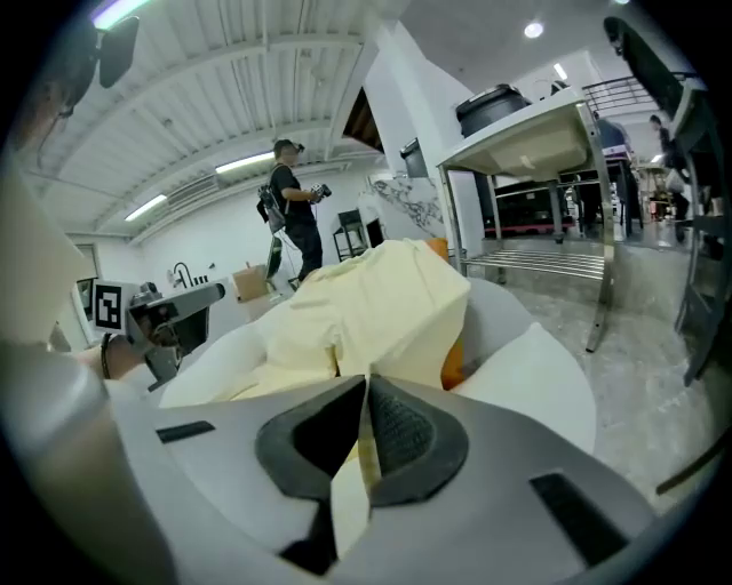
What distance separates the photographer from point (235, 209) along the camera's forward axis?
3.285 m

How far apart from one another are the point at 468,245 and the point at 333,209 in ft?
12.744

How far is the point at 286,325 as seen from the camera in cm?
45.1

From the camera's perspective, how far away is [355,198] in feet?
13.969

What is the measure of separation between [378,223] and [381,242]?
5.36 inches

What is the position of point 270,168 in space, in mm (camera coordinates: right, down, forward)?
(-2385, -2941, 3318)

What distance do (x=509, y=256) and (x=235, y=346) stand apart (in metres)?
1.294

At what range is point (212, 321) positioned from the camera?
1405 millimetres

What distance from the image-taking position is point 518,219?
0.862 m

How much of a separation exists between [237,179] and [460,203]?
486.9 centimetres

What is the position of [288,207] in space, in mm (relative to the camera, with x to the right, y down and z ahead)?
(-679, -699, 1297)

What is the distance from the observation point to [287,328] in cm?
43.6

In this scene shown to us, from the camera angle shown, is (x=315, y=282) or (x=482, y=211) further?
(x=482, y=211)

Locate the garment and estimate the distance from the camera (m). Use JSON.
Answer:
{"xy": [367, 298], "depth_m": 0.356}

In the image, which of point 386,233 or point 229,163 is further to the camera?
point 229,163

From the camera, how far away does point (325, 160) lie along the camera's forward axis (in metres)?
3.367

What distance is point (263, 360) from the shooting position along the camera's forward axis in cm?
45.9

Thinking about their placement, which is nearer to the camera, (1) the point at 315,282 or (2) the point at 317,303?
(2) the point at 317,303
